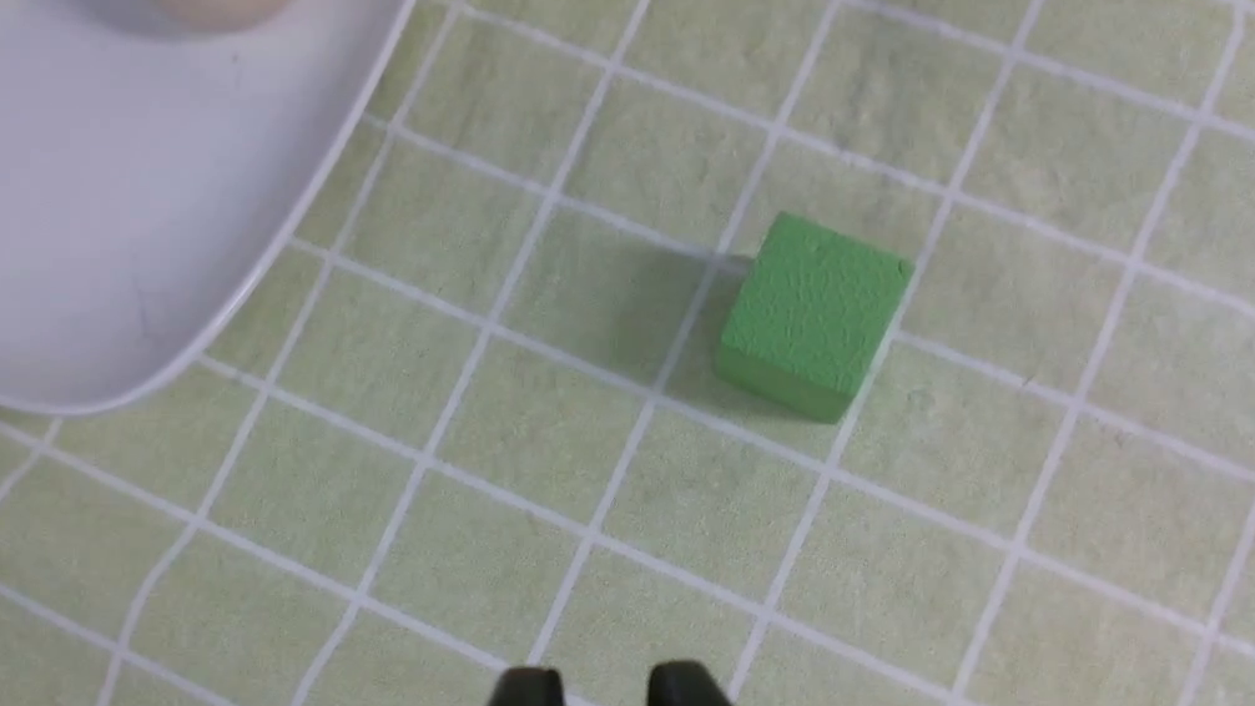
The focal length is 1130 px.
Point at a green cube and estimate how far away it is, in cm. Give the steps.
Pixel: (815, 316)
Edge pixels: (772, 401), (846, 238)
Apparent size = √((846 − 772)² + (401 − 238)²) = 179 px
Real size ≈ 4.5 cm
Depth = focal length × real size / apparent size = 1130 × 4.5 / 179 = 28.4 cm
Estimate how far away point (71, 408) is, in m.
0.29
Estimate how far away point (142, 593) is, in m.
0.31
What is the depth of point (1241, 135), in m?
0.30
